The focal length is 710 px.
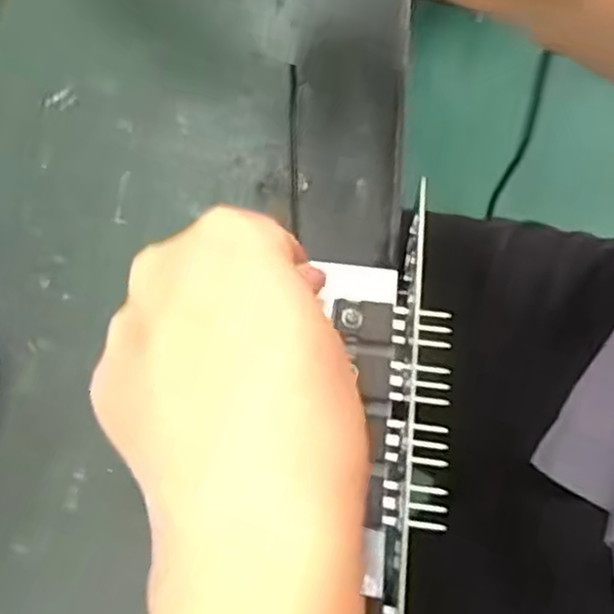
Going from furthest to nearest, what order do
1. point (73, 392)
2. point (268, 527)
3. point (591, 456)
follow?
point (591, 456)
point (73, 392)
point (268, 527)

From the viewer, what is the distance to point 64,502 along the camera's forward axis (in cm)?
25.1

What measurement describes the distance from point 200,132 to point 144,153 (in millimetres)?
26

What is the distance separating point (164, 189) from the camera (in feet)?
0.941

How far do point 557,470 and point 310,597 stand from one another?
23.0cm

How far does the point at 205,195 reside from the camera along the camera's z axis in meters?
0.287

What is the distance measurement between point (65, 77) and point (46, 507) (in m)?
0.181

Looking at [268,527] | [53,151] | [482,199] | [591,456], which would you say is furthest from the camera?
[482,199]

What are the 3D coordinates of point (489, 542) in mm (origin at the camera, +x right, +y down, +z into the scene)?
(83, 106, 348)

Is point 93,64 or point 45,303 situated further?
point 93,64

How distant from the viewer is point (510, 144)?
899mm

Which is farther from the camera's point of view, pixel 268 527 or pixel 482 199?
pixel 482 199

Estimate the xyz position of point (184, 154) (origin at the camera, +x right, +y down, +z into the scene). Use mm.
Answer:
(-52, -64, 293)

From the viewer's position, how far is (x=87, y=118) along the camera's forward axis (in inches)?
11.65

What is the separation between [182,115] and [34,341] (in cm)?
11.3

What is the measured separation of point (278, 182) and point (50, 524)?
157mm

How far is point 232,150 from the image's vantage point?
294 millimetres

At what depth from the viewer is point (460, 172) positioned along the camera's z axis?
3.022 feet

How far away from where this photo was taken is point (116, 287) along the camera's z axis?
275mm

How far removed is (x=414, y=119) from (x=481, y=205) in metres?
0.141

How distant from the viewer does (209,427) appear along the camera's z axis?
0.172m

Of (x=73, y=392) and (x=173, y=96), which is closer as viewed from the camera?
(x=73, y=392)

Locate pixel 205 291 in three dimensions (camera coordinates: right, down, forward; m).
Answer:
(-0.026, -0.004, 0.182)
